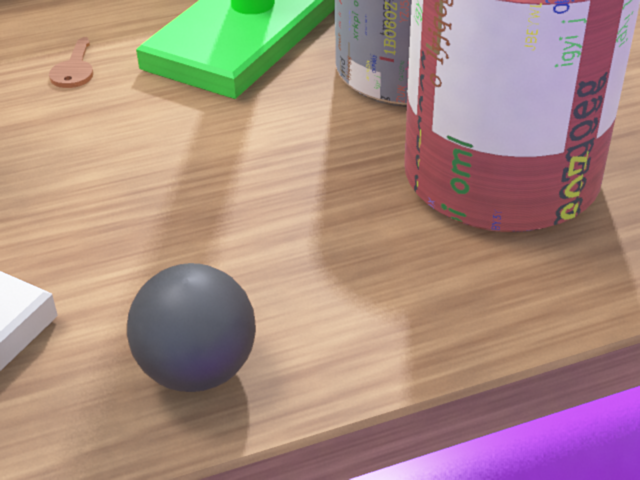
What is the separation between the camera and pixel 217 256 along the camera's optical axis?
1.305ft

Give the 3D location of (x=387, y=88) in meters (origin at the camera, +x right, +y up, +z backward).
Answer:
(0.031, 0.069, -0.464)

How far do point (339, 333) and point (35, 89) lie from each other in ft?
0.714

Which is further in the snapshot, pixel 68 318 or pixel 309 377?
pixel 68 318

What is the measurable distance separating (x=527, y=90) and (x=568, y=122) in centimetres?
2.3

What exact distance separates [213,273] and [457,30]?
4.67 inches

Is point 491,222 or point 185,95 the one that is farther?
point 185,95

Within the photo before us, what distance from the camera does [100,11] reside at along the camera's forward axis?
54.6 centimetres

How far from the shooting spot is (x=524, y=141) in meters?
0.369

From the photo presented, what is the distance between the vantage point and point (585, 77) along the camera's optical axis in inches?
13.98

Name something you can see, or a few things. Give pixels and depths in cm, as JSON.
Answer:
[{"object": "key", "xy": [73, 68], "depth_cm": 49.8}]

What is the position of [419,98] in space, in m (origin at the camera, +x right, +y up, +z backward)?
(0.038, 0.054, -0.387)

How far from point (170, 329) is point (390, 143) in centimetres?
17.0

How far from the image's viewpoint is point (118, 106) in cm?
47.7

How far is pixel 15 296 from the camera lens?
36.1cm

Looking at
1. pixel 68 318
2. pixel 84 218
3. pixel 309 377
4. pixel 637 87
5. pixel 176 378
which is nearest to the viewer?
pixel 176 378

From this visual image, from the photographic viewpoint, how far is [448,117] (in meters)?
0.375

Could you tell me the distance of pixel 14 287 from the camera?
1.197 ft
